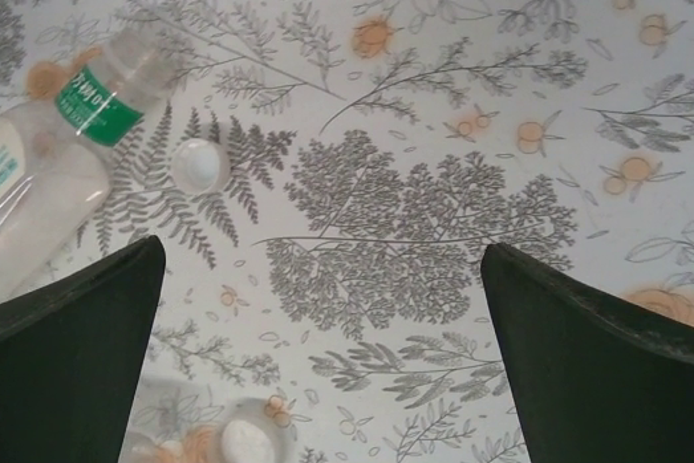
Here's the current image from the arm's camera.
**Question:** When pixel columns are numbered from the left, which object has the smaller column index, the bottle at <35, 178> or the small white cap at <199, 166>?
**Answer:** the bottle

**Question:** Would pushing the bottle at <35, 178> toward the small white cap at <199, 166> send it rightward in this image?
**Answer:** yes

